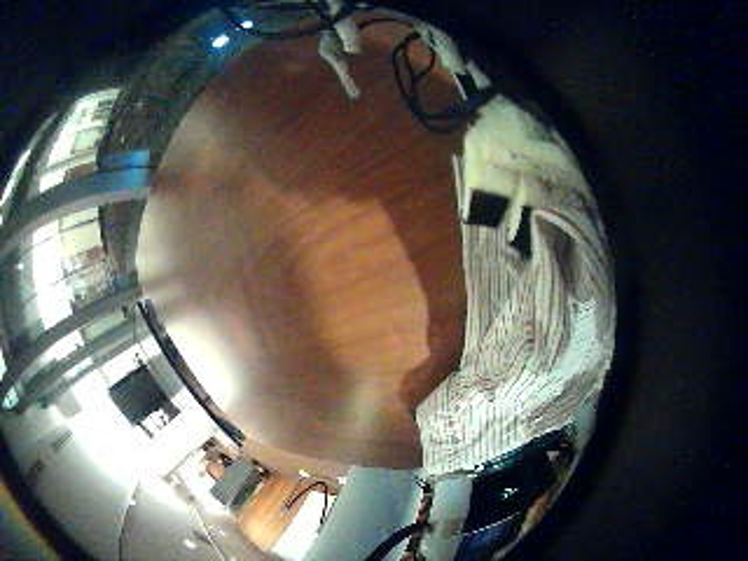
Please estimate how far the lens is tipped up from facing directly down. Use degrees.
about 15 degrees
